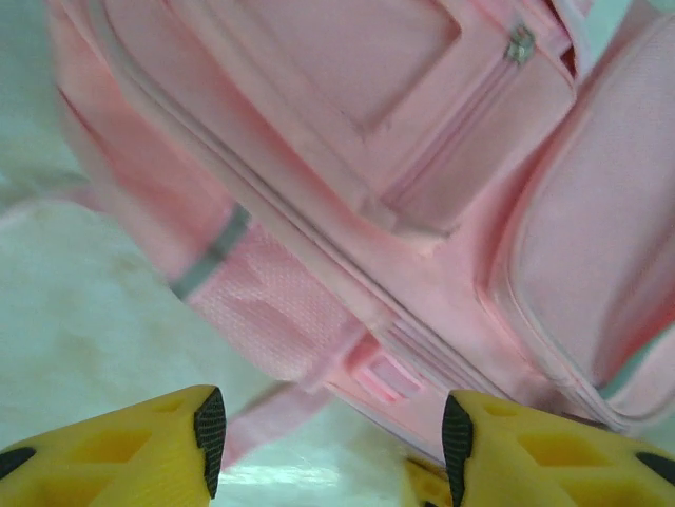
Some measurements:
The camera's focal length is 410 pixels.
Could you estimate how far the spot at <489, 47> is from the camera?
The depth of the spot at <489, 47> is 6.7 inches.
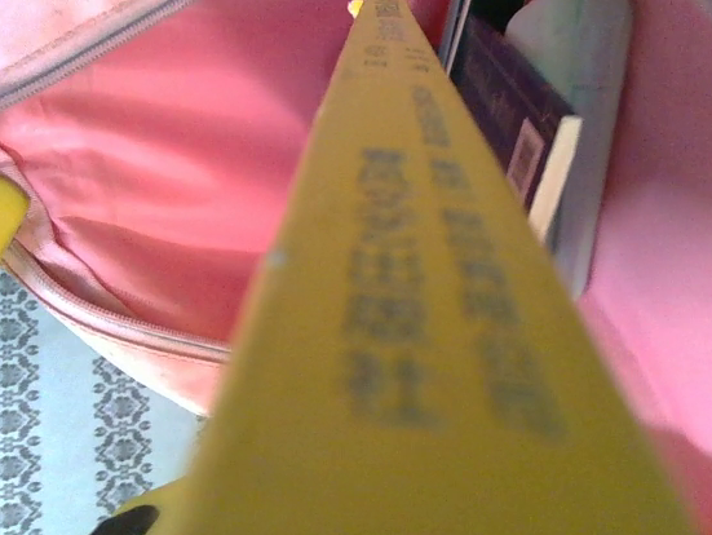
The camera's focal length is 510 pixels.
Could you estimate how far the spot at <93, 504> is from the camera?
The depth of the spot at <93, 504> is 27.3 inches.
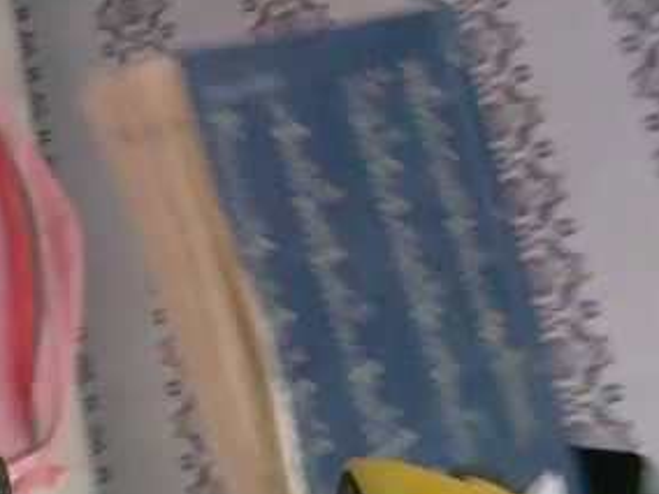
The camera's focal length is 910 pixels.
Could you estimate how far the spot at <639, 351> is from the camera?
The depth of the spot at <639, 351> is 27.3 inches.
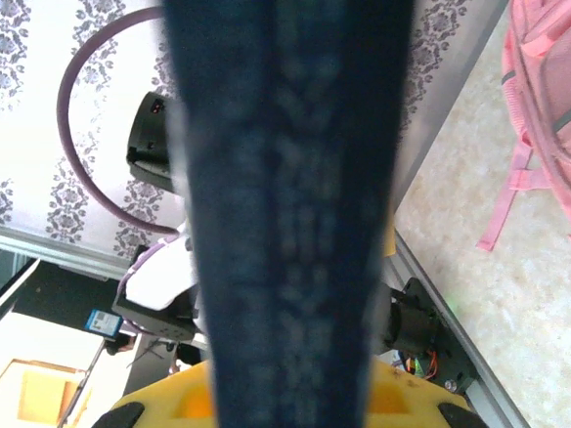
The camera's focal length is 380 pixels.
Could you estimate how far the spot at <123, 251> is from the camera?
The depth of the spot at <123, 251> is 31.2 inches.
